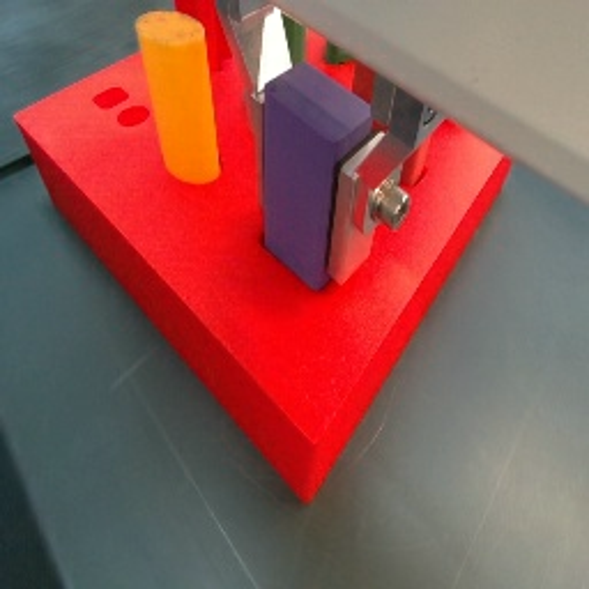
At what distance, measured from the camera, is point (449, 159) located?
19.6cm

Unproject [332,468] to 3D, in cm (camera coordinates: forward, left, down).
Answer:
(16.2, -2.0, 5.8)

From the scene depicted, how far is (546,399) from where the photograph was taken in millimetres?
180

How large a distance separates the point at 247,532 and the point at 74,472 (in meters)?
0.080

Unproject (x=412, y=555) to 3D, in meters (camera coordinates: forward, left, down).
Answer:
(0.145, -0.051, 0.079)

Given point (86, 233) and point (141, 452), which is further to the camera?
point (86, 233)

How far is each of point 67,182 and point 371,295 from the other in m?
0.162

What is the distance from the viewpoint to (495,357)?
0.192 metres

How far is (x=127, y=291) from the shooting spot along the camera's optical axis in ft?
0.677

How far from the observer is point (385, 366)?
16.5 centimetres

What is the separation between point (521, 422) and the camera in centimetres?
17.4

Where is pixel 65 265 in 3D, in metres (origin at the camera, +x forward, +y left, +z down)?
(0.221, 0.137, -0.015)

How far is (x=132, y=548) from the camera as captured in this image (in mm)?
145

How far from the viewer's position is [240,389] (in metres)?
0.143

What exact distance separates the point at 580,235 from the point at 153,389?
11.02 inches

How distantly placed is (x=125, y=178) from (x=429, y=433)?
0.577ft

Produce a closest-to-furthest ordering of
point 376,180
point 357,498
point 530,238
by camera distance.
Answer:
point 376,180, point 357,498, point 530,238

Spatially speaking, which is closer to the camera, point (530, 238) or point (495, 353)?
point (495, 353)

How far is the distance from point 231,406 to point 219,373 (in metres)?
0.016

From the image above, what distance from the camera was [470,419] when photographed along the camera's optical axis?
0.174 metres

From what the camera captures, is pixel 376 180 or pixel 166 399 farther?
pixel 166 399

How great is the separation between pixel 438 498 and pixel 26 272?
0.807 ft

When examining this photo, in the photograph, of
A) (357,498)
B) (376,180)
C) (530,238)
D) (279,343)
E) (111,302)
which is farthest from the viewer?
(530,238)
